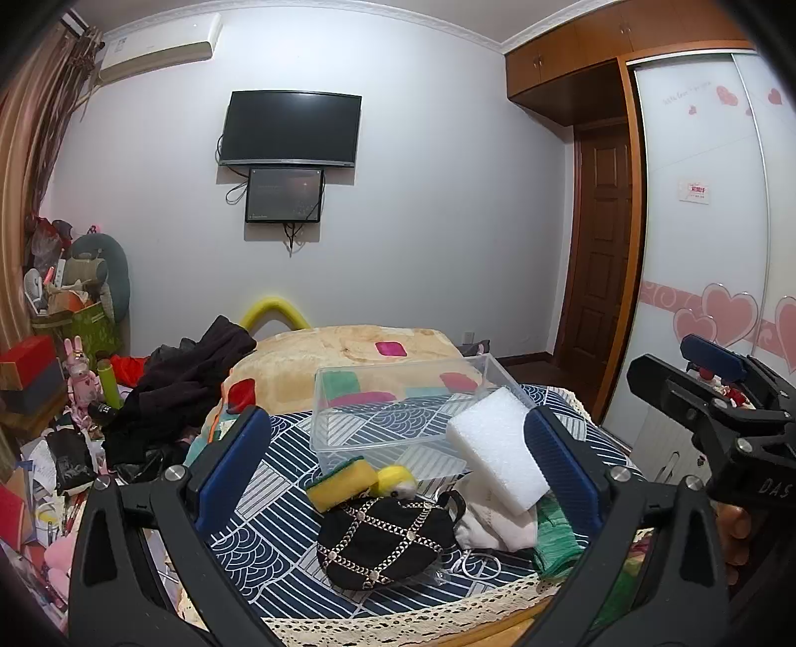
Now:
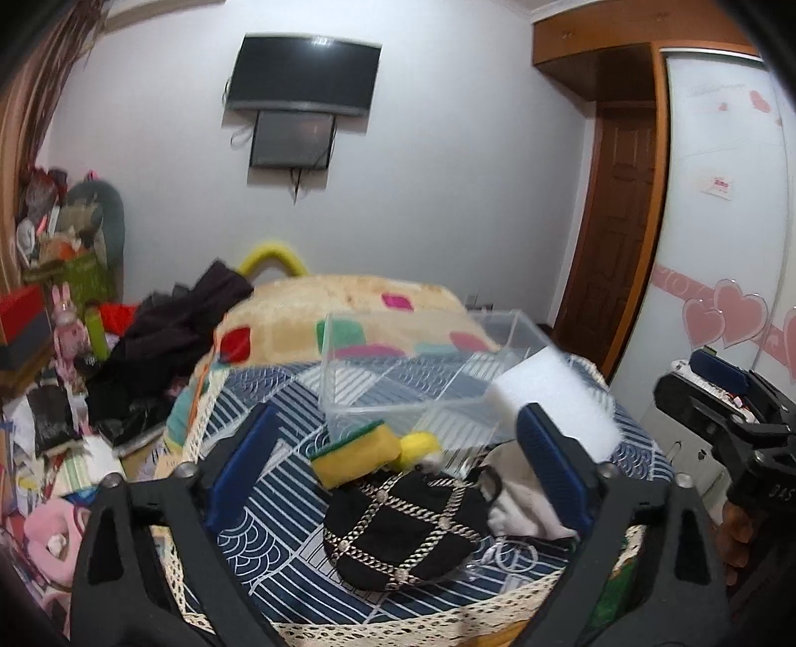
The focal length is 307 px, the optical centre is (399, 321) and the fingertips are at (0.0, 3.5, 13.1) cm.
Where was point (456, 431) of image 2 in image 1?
[432, 464]
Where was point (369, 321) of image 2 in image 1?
[363, 370]
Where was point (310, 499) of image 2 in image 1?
[307, 522]
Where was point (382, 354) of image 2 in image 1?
[374, 400]
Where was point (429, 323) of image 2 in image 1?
[420, 368]
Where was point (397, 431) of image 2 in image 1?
[377, 464]
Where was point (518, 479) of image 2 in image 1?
[482, 501]
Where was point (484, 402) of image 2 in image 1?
[447, 439]
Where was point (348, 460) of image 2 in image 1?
[334, 488]
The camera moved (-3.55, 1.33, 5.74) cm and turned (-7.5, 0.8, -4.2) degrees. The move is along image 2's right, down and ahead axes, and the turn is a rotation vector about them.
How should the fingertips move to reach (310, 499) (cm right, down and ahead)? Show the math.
Match in image 1: (307, 522)
Lens distortion: too large to triangulate
Depth by eye ≈ 21.5 cm
Right of the camera ≈ -7.3 cm
Down from the camera ≈ 14.8 cm
From the fingertips = (right, down, depth) - fingertips = (-7.3, 14.8, 21.5) - (0.0, 3.5, 13.1) = (-7.3, 11.3, 8.4) cm
Would closing now pinch that exact spot? no
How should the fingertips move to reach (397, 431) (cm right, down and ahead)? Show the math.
Match in image 1: (377, 464)
Lens distortion: too large to triangulate
Depth by eye ≈ 24.8 cm
Right of the camera ≈ -0.2 cm
Down from the camera ≈ 9.3 cm
From the fingertips = (right, down, depth) - fingertips = (-0.2, 9.3, 24.8) - (0.0, 3.5, 13.1) = (-0.2, 5.8, 11.7) cm
Would closing now pinch that exact spot? no
